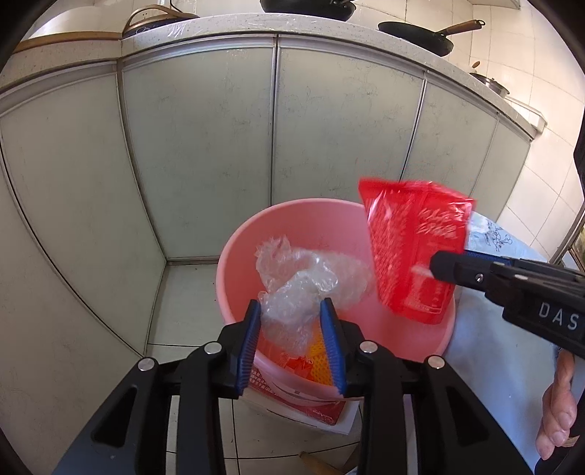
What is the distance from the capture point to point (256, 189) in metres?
0.61

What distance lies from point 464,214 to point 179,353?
0.70 metres

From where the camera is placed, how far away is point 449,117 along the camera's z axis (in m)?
0.50

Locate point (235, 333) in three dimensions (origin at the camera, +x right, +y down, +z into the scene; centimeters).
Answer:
(-2.4, 4.1, 8.9)

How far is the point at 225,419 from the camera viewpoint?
419 millimetres

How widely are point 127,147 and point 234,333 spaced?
1.946 feet

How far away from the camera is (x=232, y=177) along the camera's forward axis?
22.53 inches

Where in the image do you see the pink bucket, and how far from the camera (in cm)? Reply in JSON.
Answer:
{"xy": [235, 256], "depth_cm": 20.3}

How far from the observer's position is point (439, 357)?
0.06m

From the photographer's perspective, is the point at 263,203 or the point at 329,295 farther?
the point at 263,203

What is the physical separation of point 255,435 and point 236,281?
0.49m

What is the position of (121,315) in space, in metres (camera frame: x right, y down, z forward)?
(-0.404, 0.179, 0.401)

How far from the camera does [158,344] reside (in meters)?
0.55

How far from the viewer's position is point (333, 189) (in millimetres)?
643

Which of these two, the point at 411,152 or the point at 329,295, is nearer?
the point at 329,295

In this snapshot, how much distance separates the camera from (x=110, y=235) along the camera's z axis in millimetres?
394

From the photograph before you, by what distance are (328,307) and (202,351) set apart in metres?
0.06

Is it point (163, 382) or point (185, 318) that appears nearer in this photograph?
point (163, 382)
